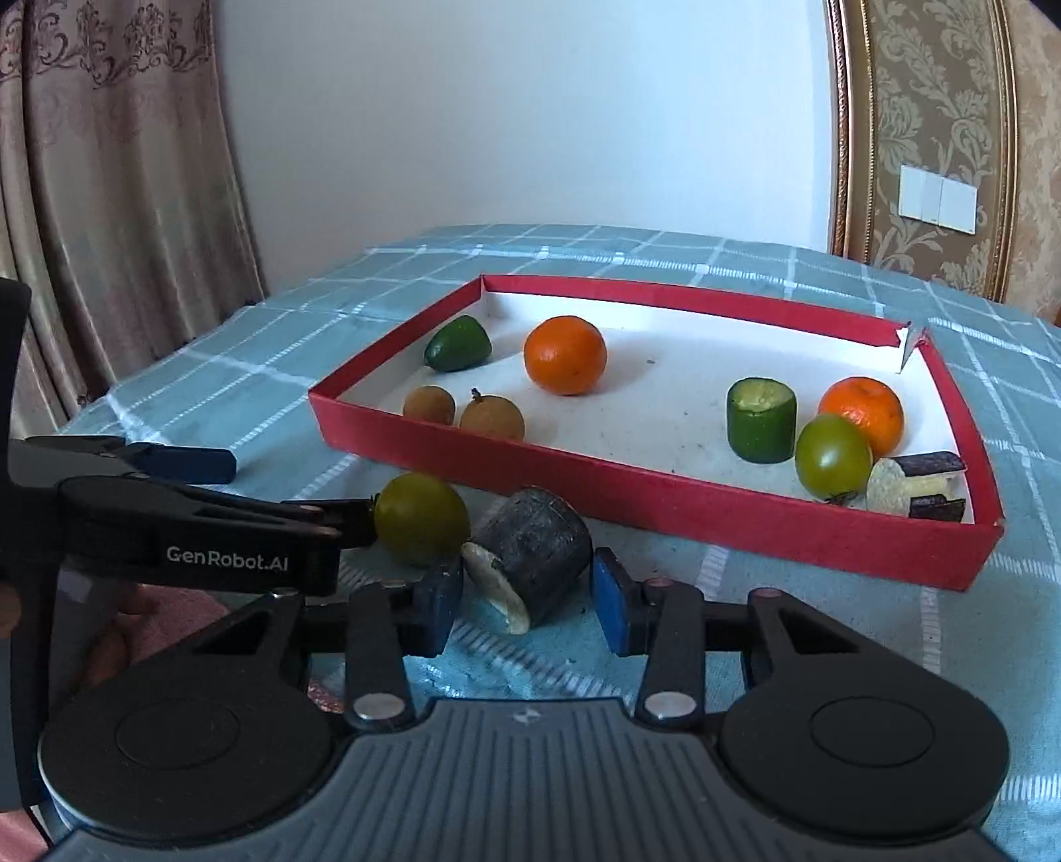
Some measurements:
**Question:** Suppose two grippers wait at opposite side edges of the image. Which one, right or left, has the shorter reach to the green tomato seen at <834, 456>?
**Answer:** right

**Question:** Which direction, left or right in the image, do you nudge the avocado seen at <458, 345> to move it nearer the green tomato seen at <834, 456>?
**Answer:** right

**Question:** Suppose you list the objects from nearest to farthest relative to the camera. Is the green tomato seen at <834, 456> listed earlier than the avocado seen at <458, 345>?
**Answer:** yes

